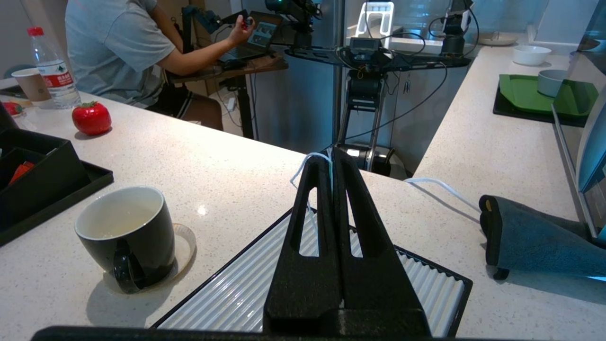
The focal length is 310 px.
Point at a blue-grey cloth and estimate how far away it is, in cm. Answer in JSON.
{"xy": [119, 44], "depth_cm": 113.0}
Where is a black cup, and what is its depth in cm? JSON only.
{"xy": [142, 263], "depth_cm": 33.5}
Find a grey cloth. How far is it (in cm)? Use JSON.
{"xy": [531, 245], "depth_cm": 33.8}
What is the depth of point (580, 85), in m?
0.555
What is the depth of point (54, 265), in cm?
39.9
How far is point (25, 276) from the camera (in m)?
0.385
